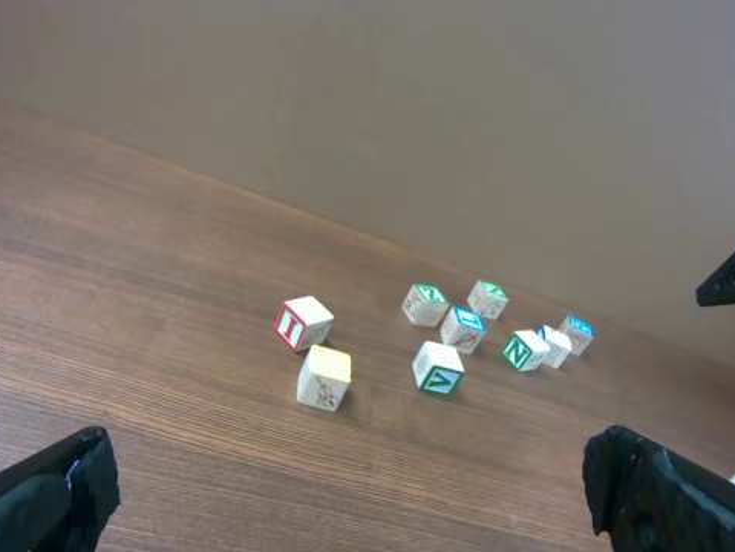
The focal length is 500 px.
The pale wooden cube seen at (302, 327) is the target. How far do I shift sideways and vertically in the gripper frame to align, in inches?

left: 1.7, down: 5.1

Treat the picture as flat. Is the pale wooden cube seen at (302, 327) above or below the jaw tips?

Above.

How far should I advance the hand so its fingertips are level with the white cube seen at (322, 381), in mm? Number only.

200

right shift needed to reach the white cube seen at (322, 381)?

No.

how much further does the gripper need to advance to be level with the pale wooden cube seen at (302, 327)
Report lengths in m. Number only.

0.252

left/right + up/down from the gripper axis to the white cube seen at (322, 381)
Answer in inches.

left: 1.0, down: 5.5

